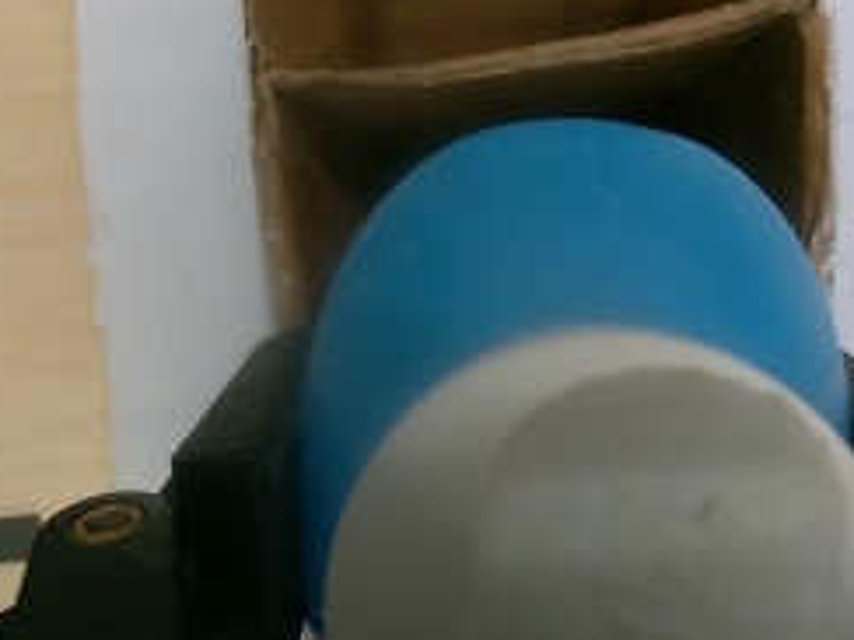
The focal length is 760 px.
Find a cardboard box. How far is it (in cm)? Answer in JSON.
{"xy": [453, 19], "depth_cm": 28.8}
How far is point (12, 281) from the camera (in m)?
0.33
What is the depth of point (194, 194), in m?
0.31
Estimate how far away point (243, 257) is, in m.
0.31
